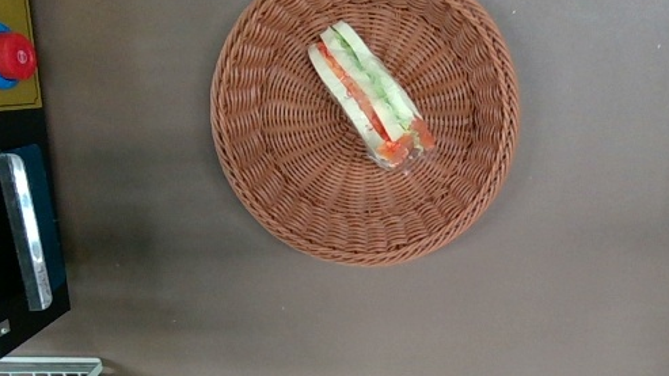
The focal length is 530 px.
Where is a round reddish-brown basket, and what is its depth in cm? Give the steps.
Pixel: (296, 164)
Opposite edges: (212, 109), (517, 109)
Apparent size = 517 - 212 = 305 px
Physical size ≈ 29.0 cm
Depth = focal length · physical size / apparent size = 530 · 29.0 / 305 = 50.4 cm
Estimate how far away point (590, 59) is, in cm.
52.7
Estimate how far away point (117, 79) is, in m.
0.550
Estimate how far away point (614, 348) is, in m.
0.626
